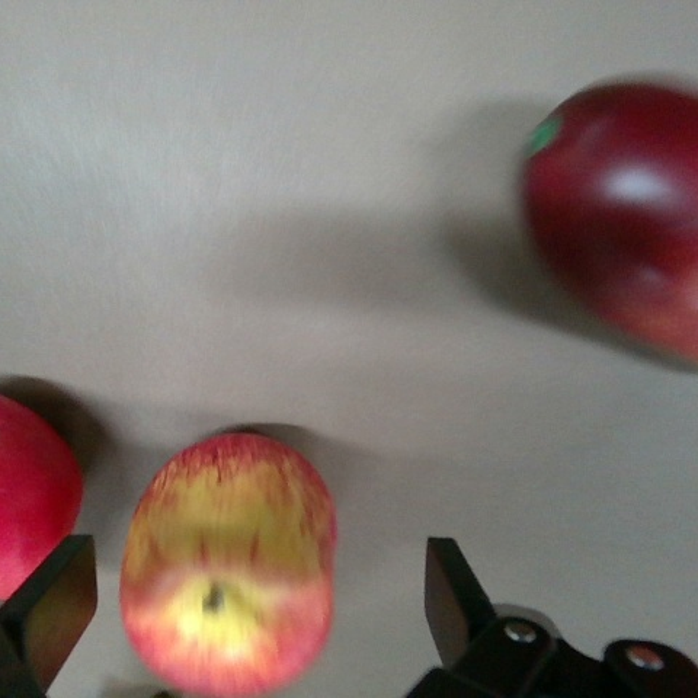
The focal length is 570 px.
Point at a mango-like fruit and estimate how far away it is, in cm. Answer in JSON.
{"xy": [655, 217], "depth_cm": 13.5}
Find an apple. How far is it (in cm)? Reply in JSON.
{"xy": [229, 559], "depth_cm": 15.2}
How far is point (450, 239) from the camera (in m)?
0.19
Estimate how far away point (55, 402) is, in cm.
21.0
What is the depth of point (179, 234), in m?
0.19
